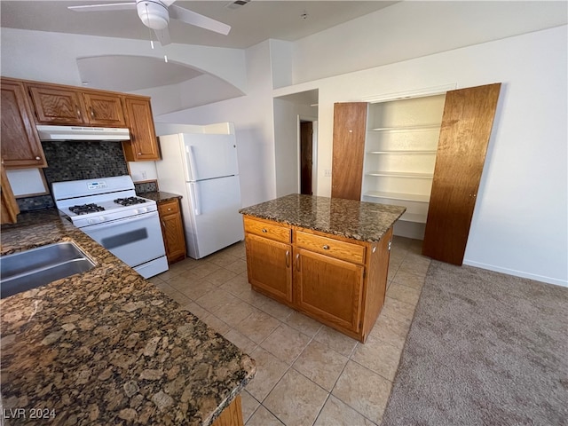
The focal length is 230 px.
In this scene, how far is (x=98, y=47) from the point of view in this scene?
2623 mm

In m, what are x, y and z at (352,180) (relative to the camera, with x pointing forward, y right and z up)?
(3.30, 0.97, 0.46)

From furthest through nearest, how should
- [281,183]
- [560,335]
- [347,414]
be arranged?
[281,183] → [560,335] → [347,414]

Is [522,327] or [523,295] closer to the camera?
[522,327]

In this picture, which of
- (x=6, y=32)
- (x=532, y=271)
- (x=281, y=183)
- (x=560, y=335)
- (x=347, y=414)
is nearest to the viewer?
(x=347, y=414)

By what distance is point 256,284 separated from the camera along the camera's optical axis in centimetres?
233

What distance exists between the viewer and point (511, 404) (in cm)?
134

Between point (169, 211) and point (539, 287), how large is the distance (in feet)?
13.6

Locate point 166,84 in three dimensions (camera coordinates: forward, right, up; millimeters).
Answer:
(5418, -2730, 2977)

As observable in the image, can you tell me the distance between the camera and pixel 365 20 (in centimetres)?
318

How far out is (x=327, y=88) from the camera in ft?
11.0

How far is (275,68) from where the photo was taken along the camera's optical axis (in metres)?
3.76

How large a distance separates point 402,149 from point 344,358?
2.91 meters

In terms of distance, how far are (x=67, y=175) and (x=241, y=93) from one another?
286 centimetres

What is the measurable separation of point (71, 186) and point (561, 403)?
4.29m

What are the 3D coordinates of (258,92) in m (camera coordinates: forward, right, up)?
(4.02, -0.44, 2.07)

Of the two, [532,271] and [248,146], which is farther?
[248,146]

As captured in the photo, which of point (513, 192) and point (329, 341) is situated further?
point (513, 192)

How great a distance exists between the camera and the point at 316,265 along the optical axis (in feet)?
5.87

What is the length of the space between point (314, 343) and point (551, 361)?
1.60 m

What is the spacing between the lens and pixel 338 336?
1860 millimetres

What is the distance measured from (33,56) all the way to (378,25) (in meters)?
3.90

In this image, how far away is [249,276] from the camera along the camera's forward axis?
2352 millimetres
